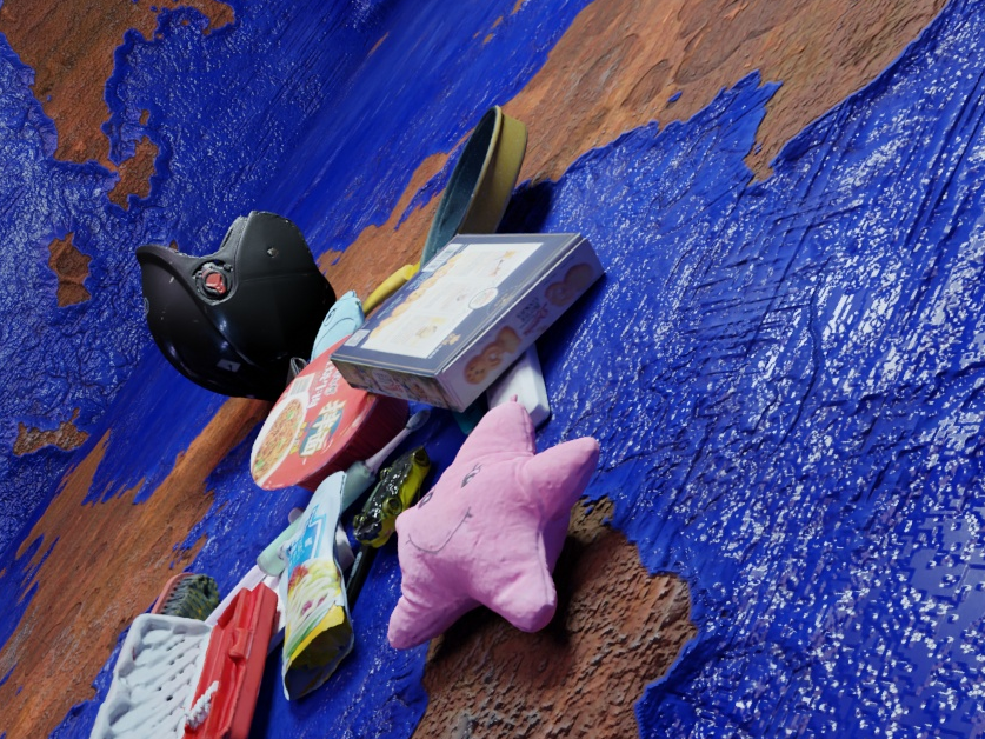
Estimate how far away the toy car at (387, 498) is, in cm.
90.2
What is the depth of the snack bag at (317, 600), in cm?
89.6
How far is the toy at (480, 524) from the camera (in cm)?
70.8
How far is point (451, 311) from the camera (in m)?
0.908
